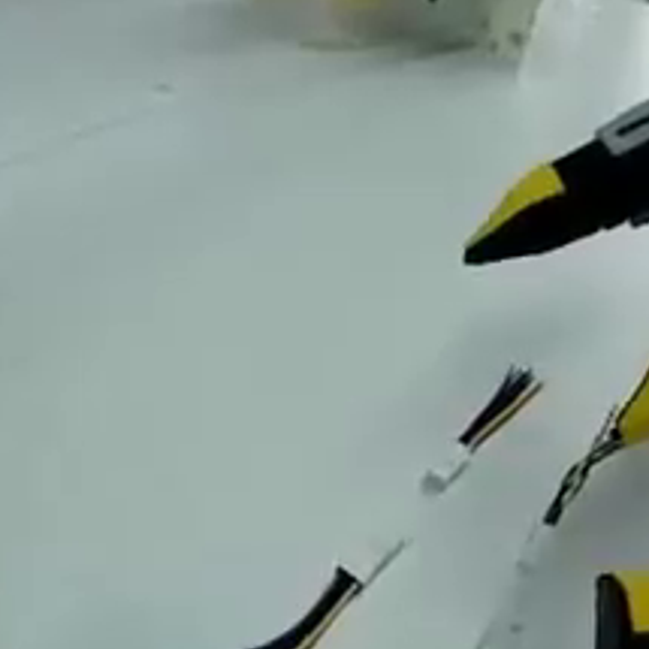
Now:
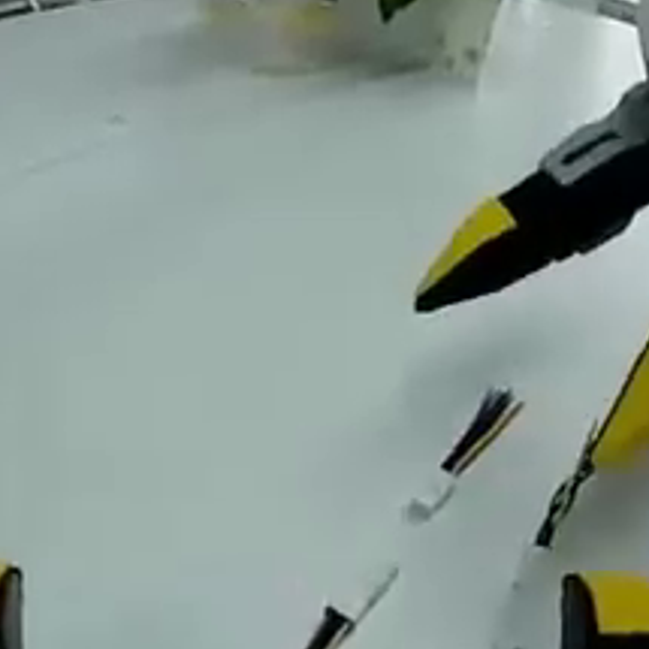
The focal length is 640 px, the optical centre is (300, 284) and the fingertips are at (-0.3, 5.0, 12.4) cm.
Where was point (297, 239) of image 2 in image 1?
[335, 213]
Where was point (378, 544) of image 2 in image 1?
[392, 513]
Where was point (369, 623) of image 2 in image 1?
[377, 587]
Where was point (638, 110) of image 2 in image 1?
out of view
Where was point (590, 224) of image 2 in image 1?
[641, 197]
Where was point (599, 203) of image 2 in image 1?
out of view
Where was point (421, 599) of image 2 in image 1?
[431, 569]
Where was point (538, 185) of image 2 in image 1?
[592, 154]
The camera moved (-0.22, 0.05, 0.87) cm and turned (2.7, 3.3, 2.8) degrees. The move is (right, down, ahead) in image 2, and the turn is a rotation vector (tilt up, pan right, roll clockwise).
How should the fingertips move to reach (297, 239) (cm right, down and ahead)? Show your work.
Match in image 1: (335, 213)
Lens distortion: small
Corrected for the turn = (335, 213) rotated by (-2.7, -3.3, -2.8) degrees = (295, 243)
Parallax in y = 243 - 239 = 4 px, too small to triangulate
Depth by eye ≈ 36.5 cm
Right of the camera = (x - centre x) · depth / focal length = (297 - 300) · 36.5 / 640 = -0.2 cm
Down from the camera = (y - centre y) · depth / focal length = (239 - 284) · 36.5 / 640 = -2.6 cm
Offset = (right, down, depth) - fingertips = (-0.2, -2.6, 36.5) - (-0.3, 5.0, 12.4) = (0.1, -7.6, 24.1) cm
Would the fingertips close on that exact spot? no
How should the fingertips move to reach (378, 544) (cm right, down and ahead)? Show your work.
Match in image 1: (392, 513)
Lens distortion: large, but it has little effect on this depth
Corrected for the turn = (392, 513) rotated by (-2.7, -3.3, -2.8) degrees = (368, 542)
Parallax in x = 368 - 378 = -10 px
Pixels from centre = 368 - 300 = 68 px
Depth = (focal length · move right - pixels from centre · move ahead) / parallax = (640 · (-0.22) - 68 · 0.87) / (-10) = (-140.8 - 59.16) / (-10) = -199.96 / (-10) = 20.0 cm
Right of the camera ≈ 2.6 cm
Down from the camera ≈ 8.7 cm
Offset = (right, down, depth) - fingertips = (2.6, 8.7, 20.0) - (-0.3, 5.0, 12.4) = (2.9, 3.7, 7.6) cm
Would the fingertips close on that exact spot? no
